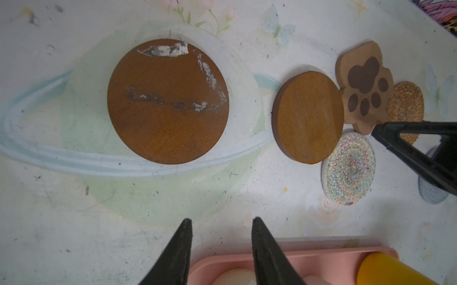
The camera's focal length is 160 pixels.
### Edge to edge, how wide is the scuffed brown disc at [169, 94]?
My estimate is 4.2 inches.

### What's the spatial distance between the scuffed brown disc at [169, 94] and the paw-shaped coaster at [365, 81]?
Around 11.0 inches, point to point.

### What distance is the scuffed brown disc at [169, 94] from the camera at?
I'd say 5.9 inches.

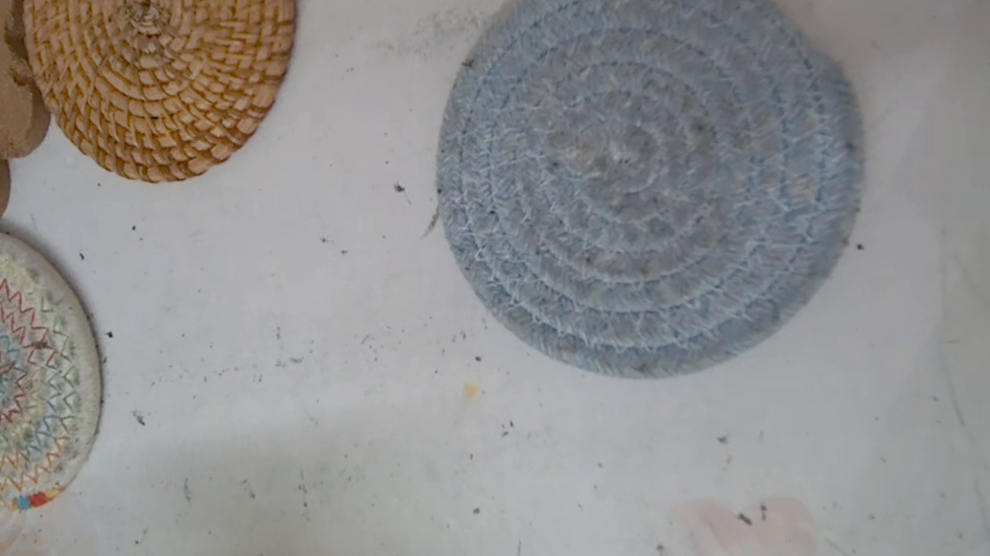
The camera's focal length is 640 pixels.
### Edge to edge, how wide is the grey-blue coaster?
My estimate is 4.2 inches.

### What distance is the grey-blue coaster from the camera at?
I'd say 6.7 inches.

